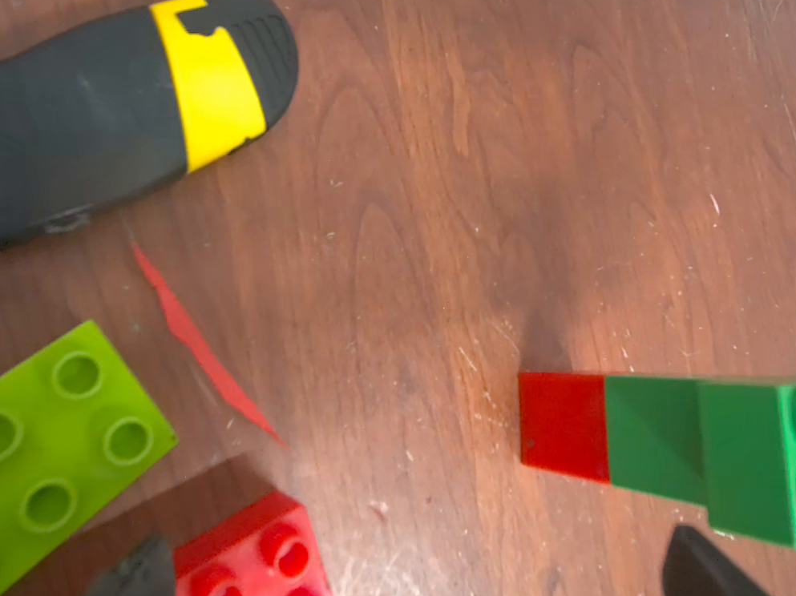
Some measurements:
To be in line with the red brick located at (x=248, y=586), the fingertips should slide 4.0 cm left.
In the tool frame, the up-or-down offset from the tool line to the red brick located at (x=248, y=586) is 3.4 cm down.
